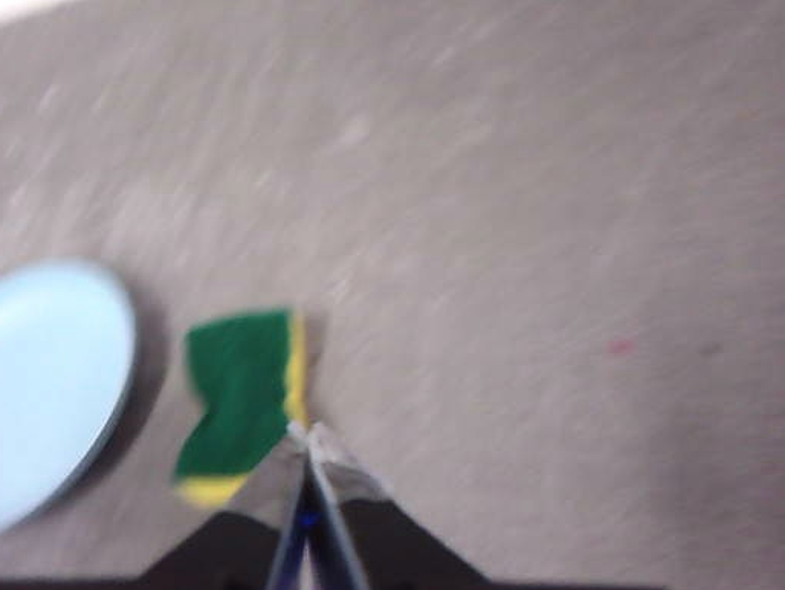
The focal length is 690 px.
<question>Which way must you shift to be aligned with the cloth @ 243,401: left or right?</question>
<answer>left</answer>
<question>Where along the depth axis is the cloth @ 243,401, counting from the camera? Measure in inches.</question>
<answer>14.1</answer>
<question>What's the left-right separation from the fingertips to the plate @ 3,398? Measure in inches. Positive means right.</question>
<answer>-8.1</answer>
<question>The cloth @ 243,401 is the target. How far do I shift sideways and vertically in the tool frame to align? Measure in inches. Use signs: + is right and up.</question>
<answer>(-1.3, -3.9)</answer>
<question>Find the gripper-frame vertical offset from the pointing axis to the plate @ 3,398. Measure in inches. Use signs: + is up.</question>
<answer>-5.9</answer>
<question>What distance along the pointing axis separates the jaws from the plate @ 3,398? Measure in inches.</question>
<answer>11.8</answer>
